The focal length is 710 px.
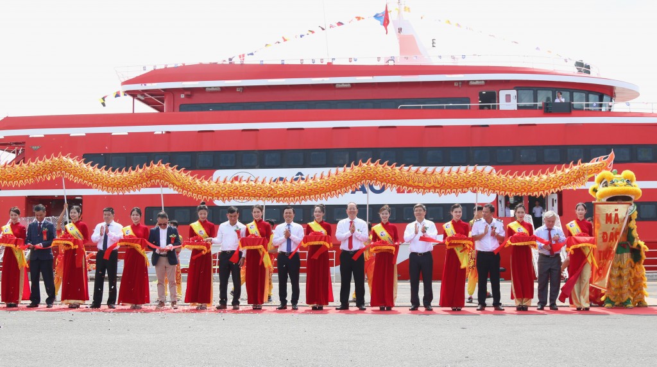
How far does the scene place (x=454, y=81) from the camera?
77.8ft

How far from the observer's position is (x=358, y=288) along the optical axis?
11.0m

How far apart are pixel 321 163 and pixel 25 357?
54.2ft

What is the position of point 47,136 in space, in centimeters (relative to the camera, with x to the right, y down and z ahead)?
(-935, -157, 2369)

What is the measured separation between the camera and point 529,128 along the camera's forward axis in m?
22.0

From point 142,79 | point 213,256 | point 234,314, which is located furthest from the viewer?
point 142,79

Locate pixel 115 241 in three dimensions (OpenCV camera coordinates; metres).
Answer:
(-3.34, 0.91, 11.14)

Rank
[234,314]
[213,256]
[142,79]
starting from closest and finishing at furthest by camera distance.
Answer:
[234,314] < [213,256] < [142,79]

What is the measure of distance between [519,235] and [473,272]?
1935mm

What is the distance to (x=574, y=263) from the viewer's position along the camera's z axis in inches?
428

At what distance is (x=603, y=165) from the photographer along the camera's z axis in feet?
43.7

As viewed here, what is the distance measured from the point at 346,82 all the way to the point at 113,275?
45.6 feet

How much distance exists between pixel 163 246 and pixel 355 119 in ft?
40.4

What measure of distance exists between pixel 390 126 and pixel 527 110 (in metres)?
4.42

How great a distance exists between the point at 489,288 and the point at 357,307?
5776 mm

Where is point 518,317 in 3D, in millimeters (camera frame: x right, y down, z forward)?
(2530, 1788, 9477)

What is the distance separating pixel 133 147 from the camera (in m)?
23.3

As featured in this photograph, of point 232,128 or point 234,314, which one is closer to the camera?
point 234,314

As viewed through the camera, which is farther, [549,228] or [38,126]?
[38,126]

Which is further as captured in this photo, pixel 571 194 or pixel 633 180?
pixel 571 194

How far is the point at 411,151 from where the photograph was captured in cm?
2234

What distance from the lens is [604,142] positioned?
2178cm

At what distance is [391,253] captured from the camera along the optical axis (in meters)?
10.9
